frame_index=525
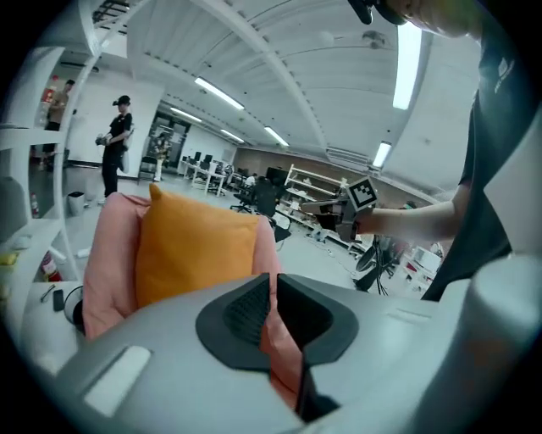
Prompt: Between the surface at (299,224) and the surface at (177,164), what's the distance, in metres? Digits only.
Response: 5.7

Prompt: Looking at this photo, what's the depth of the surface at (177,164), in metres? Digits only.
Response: 4.6

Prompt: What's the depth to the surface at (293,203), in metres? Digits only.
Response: 3.3

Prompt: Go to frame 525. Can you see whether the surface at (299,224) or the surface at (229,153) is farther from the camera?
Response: surface at (229,153)

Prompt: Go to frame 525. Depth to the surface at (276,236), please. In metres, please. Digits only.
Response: 1.6

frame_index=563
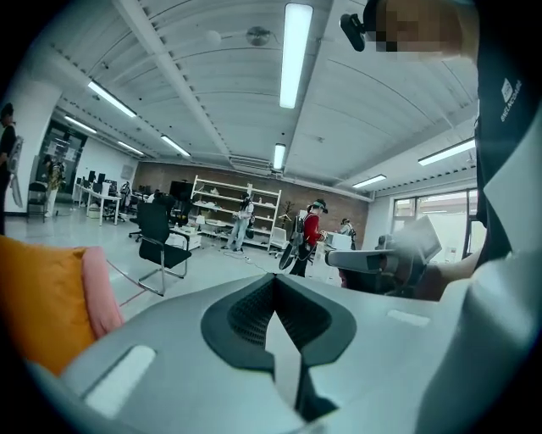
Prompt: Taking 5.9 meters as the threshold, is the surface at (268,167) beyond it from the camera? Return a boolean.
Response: False

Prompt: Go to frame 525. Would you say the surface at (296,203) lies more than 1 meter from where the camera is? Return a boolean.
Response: True

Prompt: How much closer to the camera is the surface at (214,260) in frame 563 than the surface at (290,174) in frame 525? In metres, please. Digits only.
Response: 2.3

